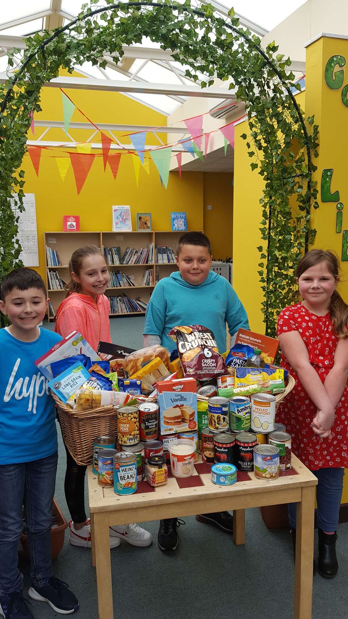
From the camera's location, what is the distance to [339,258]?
2090 mm

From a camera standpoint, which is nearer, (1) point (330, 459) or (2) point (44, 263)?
(1) point (330, 459)

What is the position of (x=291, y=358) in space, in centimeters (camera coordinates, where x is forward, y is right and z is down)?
(176, 45, 19)

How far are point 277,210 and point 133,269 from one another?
21.7ft

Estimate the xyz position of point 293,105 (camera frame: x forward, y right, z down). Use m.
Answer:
(1.98, 0.52, -0.89)

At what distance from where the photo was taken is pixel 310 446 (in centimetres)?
184

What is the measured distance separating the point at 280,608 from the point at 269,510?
0.49 m

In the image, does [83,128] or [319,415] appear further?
[83,128]

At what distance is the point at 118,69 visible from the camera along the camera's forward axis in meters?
6.81

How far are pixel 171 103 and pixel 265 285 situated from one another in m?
6.28

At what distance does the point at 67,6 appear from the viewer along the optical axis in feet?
18.7

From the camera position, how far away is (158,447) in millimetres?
1310

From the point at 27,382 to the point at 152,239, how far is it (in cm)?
716

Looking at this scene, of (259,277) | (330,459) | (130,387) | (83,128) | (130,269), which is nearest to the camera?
(130,387)

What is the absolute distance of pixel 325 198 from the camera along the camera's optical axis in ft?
6.65

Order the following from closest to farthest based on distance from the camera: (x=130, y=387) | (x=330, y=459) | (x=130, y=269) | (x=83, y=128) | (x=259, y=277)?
(x=130, y=387), (x=330, y=459), (x=259, y=277), (x=83, y=128), (x=130, y=269)

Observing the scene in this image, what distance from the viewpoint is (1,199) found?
1.81 m

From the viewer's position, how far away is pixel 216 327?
2.04 meters

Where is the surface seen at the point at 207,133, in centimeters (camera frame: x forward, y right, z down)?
(626, 46, -241)

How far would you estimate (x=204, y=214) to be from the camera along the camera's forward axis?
9.06 meters

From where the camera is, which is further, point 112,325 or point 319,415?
point 112,325

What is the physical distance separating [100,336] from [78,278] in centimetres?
30

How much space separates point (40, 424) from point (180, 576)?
0.91 metres
